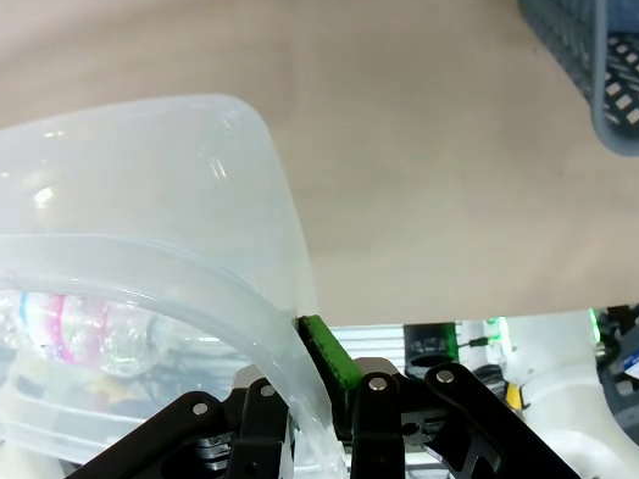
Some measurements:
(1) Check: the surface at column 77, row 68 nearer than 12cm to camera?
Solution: no
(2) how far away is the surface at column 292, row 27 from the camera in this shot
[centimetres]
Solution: 24.5cm
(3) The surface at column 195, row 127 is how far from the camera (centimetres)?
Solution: 29.4cm
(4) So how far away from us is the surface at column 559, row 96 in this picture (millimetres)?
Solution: 259mm
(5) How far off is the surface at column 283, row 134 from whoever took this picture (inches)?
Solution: 11.7in
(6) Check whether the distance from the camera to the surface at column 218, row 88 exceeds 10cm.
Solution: yes
